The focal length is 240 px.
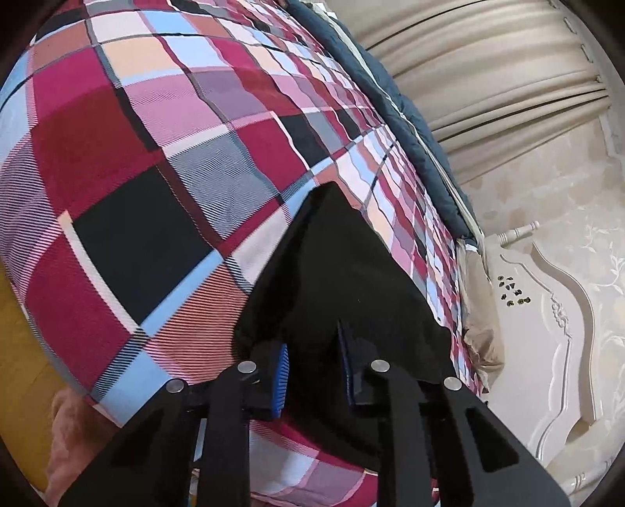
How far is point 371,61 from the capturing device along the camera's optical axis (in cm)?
70.0

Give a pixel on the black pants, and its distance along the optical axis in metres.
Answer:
[336,281], 0.164 metres

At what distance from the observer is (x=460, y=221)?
2.893 feet

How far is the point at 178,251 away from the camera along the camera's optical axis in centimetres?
10.4

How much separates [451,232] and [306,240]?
0.99 meters

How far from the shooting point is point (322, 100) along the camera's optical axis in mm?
310

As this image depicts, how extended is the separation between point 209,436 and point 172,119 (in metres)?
0.16

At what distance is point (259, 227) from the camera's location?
0.14m

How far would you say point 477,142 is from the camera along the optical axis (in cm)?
118.4

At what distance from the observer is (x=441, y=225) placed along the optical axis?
2.777 ft

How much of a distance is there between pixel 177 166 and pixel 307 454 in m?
0.20

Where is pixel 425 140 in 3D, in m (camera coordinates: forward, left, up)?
(0.769, -0.440, 0.466)

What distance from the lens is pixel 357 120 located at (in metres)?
0.41

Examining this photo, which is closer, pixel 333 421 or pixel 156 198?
pixel 156 198

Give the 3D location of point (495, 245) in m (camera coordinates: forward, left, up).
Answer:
(1.254, -1.216, 0.098)

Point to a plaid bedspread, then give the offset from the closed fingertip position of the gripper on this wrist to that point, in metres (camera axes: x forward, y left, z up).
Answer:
[137, 164], offset (-0.038, 0.091, 0.085)

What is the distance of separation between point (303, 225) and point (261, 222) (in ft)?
0.11

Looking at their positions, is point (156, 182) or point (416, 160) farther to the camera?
point (416, 160)

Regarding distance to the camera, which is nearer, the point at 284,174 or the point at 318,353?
the point at 318,353
